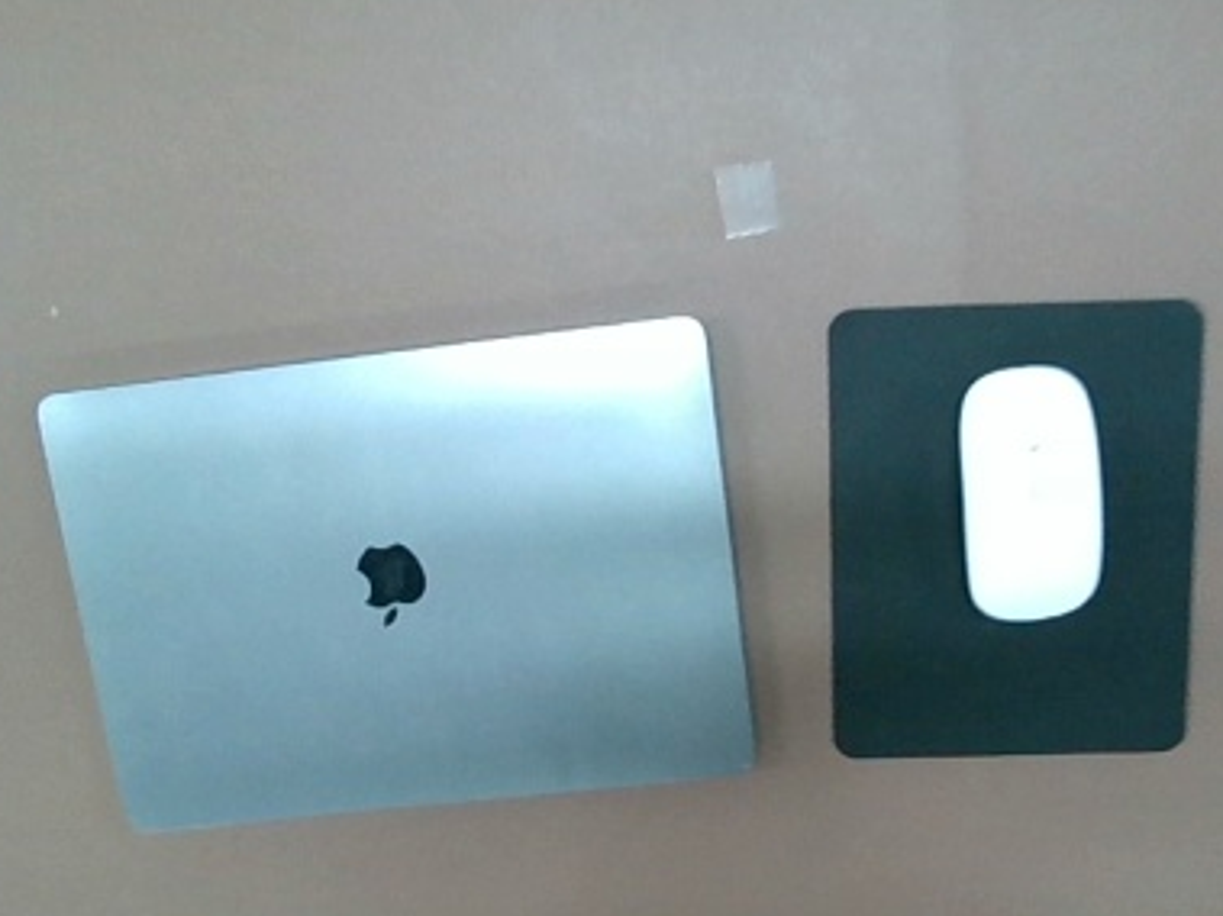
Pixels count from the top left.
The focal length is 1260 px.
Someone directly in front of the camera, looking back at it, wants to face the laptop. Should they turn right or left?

right

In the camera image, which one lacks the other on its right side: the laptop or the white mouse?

the white mouse

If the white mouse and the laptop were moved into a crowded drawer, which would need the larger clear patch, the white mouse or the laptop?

the laptop

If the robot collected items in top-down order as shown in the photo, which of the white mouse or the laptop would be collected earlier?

the white mouse

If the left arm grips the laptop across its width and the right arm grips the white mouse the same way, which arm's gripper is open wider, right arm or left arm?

left arm

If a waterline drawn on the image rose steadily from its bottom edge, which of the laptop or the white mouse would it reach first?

the laptop

